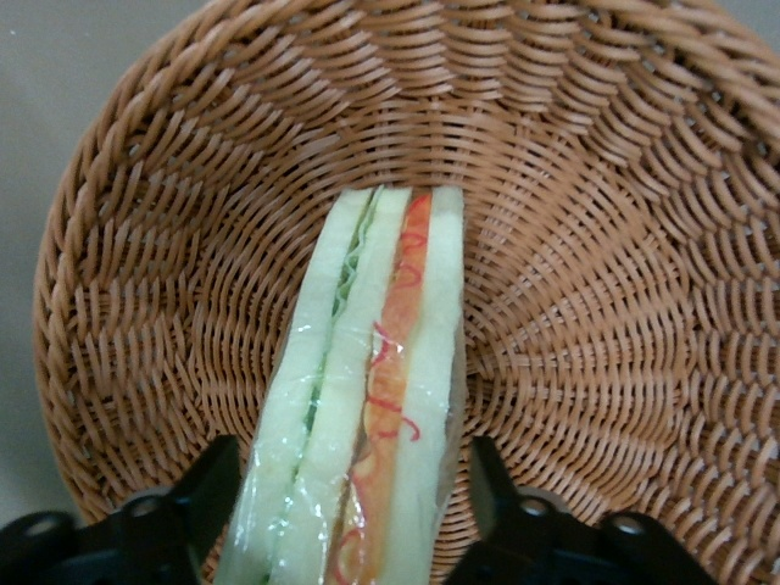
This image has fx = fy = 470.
Which way in the onboard image, up or down, gets the tool pointing at the sandwich @ [366, 402]?

up

What depth would a depth sensor at the camera report for the sandwich @ [366, 402]? In mm, please. Just the number.

130

What left-right shift would put the TCP in line with the sandwich @ [366, 402]? In mm, please.

5 right

